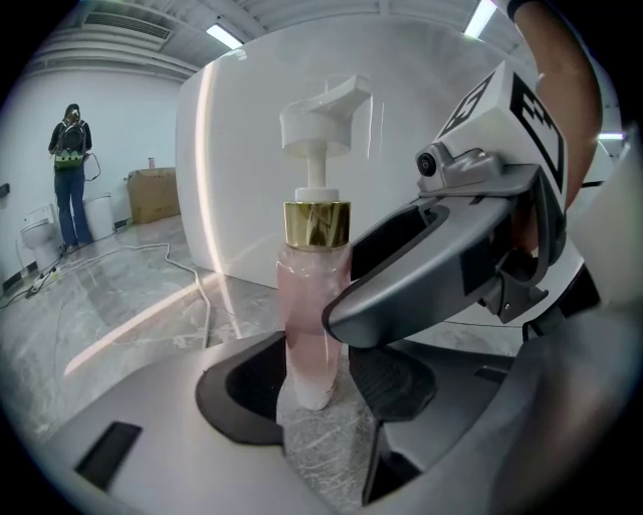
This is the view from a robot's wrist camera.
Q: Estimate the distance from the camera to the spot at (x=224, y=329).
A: 217 millimeters.
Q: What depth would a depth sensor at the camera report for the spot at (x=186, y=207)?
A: 319 millimeters.
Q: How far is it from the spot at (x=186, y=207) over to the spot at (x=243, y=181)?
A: 228 millimeters.
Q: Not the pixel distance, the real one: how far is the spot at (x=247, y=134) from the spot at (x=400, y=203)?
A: 279 millimeters.
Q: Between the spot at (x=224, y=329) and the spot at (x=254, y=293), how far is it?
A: 106 millimeters.
